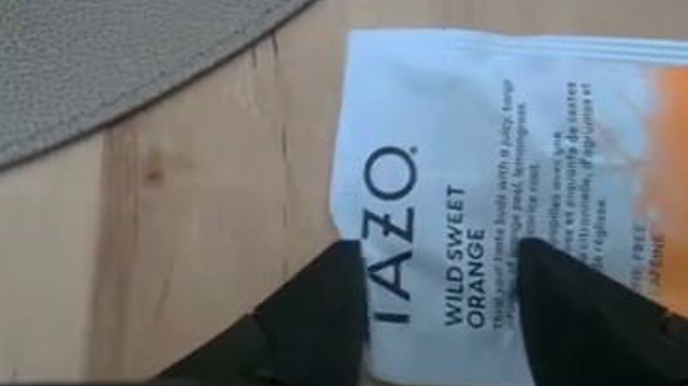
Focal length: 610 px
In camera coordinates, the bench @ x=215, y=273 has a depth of 0.101 m.
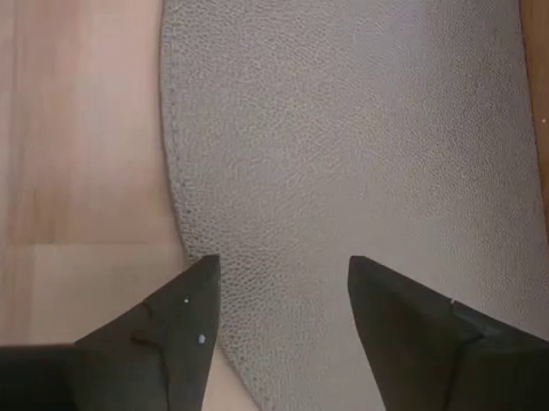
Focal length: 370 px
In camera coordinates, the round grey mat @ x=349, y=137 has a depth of 0.137 m.
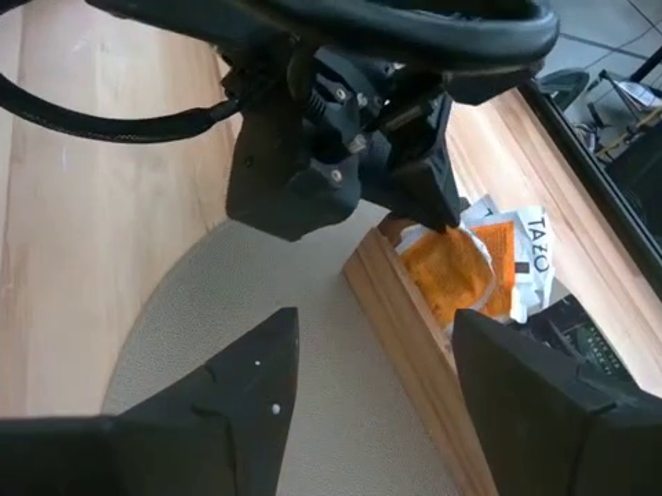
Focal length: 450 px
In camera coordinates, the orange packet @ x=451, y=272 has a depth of 0.257 m.
